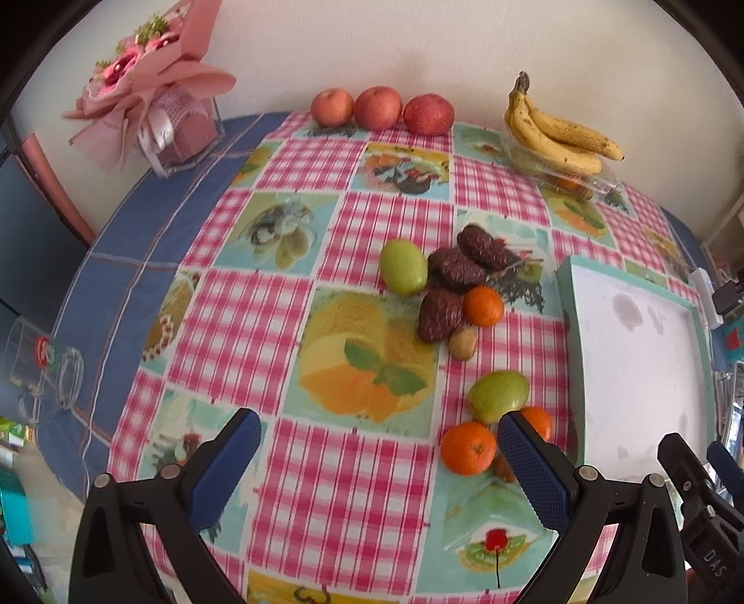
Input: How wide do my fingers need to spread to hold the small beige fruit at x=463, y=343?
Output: 22 millimeters
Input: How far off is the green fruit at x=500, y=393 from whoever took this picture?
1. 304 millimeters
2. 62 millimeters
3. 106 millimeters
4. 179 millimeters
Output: 4
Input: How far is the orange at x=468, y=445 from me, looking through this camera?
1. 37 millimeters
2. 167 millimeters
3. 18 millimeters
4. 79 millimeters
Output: 2
